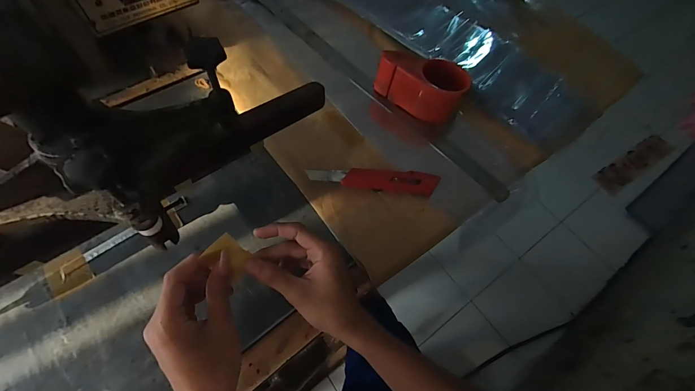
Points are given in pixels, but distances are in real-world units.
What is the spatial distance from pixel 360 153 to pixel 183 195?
0.245 meters

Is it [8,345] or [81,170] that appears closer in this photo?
[81,170]

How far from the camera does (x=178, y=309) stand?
26.4 centimetres

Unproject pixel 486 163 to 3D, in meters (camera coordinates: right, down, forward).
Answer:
(0.203, -0.047, 0.471)

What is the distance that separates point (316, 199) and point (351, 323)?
171mm

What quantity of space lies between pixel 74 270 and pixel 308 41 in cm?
47.9

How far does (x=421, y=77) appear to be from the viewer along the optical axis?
461mm

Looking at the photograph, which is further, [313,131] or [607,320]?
[607,320]

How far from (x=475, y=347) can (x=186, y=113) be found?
123.1cm

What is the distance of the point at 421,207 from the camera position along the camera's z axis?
0.428m

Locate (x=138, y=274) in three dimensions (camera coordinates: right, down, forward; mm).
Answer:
(-237, 90, 366)

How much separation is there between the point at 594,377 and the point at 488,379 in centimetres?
44.7

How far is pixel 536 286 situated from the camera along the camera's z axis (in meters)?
1.301

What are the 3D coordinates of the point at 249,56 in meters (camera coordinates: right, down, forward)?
(-0.164, -0.232, 0.540)

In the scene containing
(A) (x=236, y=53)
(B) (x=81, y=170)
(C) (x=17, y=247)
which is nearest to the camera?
(B) (x=81, y=170)

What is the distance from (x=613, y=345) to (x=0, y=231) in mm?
1187

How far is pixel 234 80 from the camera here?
50.9 cm

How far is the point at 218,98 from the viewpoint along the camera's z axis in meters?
0.329

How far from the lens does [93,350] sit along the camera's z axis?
1.077 ft

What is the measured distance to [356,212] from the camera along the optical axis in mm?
422

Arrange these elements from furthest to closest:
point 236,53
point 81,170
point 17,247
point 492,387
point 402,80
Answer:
point 492,387, point 236,53, point 402,80, point 17,247, point 81,170

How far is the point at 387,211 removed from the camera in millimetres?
423

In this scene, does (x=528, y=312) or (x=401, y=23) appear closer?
(x=401, y=23)
